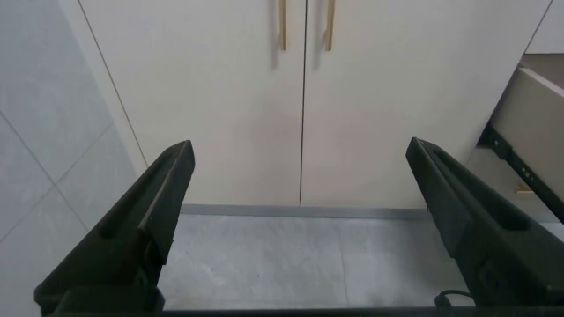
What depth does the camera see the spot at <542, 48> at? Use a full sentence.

The spot at <542, 48> sits 0.520 m from the camera.

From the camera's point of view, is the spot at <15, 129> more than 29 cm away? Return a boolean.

true

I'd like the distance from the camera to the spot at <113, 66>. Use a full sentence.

In this image, the depth of the spot at <113, 66> is roughly 0.580 m.

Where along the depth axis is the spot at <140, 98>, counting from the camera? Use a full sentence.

The camera is separated from the spot at <140, 98> by 0.624 m.

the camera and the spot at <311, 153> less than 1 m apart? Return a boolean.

true

